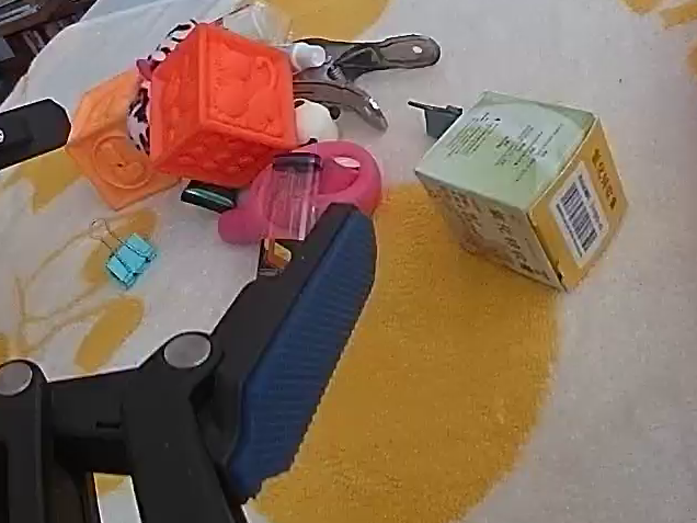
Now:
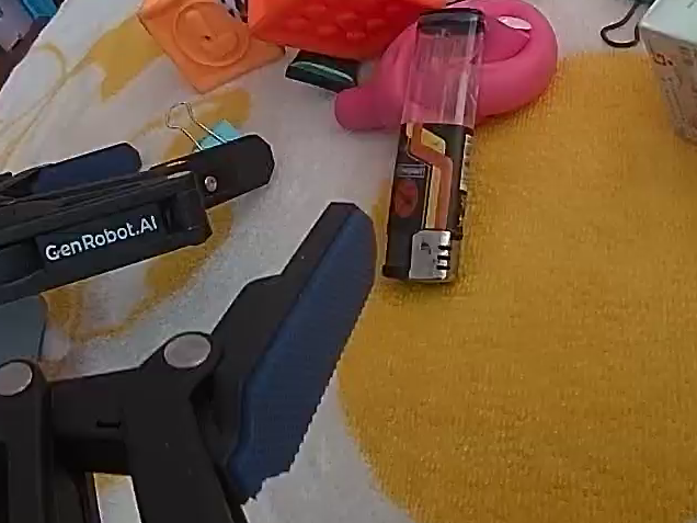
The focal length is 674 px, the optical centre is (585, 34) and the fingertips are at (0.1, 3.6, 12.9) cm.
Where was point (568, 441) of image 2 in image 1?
[373, 466]
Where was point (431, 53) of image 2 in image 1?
[282, 186]
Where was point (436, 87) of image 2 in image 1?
[286, 212]
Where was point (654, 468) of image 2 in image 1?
[430, 485]
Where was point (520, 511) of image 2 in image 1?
[340, 514]
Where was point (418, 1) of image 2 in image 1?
[275, 145]
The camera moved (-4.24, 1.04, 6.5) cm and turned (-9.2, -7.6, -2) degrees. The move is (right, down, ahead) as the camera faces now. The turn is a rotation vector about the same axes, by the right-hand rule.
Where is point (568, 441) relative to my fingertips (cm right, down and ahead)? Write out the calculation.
Match in image 1: (373, 466)
Lens distortion: too large to triangulate
Estimated depth ≈ 13.5 cm
Right of the camera ≈ -0.4 cm
Down from the camera ≈ 9.4 cm
Offset = (right, down, depth) − fingertips = (-0.4, 9.4, 13.5) − (0.1, 3.6, 12.9) = (-0.5, 5.8, 0.6) cm
Would closing now pinch that exact spot? no
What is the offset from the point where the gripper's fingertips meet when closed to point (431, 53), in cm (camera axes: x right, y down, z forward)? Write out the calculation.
Match in image 1: (282, 186)
Lens distortion: too large to triangulate
Estimated depth ≈ 20.2 cm
Right of the camera = (x − centre x) × depth ÷ focal length = (431 − 585) × 20.2 ÷ 674 = -4.6 cm
Down from the camera = (y − centre y) × depth ÷ focal length = (53 − 34) × 20.2 ÷ 674 = 0.6 cm
Offset = (right, down, depth) − fingertips = (-4.6, 0.6, 20.2) − (0.1, 3.6, 12.9) = (-4.7, -3.0, 7.3) cm
Would closing now pinch that exact spot? no
